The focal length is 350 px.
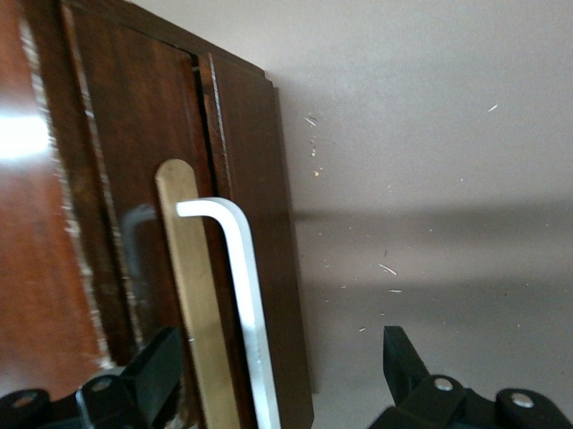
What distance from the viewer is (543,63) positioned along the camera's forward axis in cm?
23.9

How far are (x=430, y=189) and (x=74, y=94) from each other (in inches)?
9.75

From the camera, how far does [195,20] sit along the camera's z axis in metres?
0.313

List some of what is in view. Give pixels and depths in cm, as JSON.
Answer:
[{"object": "white handle", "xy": [243, 296], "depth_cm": 17.0}]

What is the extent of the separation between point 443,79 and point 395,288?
175 millimetres

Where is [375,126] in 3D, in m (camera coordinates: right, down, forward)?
(0.070, -0.075, 0.282)

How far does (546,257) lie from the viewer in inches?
10.39

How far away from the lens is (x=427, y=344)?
1.010ft

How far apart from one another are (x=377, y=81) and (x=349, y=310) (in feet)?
0.661

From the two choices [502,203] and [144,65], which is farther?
[502,203]

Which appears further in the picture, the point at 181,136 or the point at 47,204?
the point at 181,136

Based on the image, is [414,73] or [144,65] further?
[414,73]

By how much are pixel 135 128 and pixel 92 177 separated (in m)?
0.029

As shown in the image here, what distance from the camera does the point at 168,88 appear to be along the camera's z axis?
0.548ft

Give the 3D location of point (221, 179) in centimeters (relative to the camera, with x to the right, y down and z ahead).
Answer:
(-4.0, -2.3, 20.6)

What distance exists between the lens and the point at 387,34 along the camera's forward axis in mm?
266

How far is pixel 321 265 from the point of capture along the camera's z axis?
0.322 m

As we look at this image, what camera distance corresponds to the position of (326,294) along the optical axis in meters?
0.327
